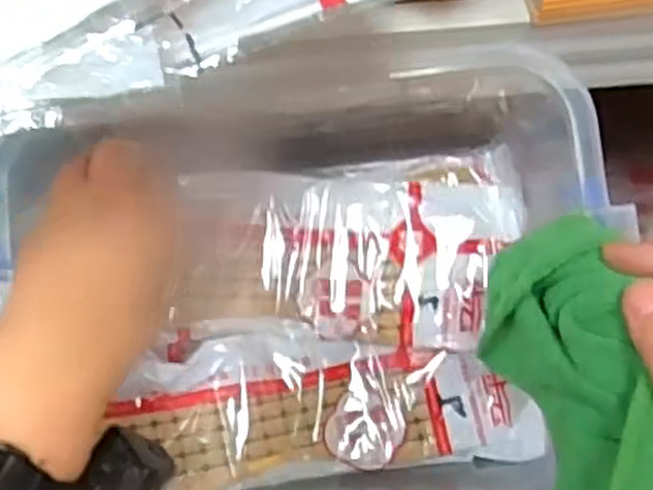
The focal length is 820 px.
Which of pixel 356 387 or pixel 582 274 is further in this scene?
pixel 356 387

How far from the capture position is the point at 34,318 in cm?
34.0

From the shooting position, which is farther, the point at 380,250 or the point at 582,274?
the point at 380,250

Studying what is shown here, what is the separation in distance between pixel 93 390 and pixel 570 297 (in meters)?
0.214

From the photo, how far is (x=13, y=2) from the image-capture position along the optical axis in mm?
233

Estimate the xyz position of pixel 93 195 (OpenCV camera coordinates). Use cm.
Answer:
(-10.9, -2.3, 38.0)

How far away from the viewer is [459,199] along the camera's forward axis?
0.507m

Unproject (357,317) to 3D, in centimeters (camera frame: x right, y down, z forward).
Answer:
(1.9, 4.4, 50.8)

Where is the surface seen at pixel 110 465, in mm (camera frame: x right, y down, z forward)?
(-95, 97, 359)

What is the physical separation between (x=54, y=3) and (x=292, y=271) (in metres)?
0.291

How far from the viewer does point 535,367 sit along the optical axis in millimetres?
387

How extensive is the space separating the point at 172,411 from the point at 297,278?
109 millimetres

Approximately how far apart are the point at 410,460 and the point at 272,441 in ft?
0.277

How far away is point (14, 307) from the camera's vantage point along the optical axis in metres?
0.346

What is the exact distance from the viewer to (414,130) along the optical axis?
517 millimetres

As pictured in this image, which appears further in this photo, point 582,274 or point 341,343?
point 341,343

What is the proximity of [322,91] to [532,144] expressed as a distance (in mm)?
131

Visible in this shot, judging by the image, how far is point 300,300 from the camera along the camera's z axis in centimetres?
50.6

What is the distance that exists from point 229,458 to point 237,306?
0.296 ft

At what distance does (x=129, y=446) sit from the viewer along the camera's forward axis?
0.362m

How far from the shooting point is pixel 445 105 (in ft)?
1.677
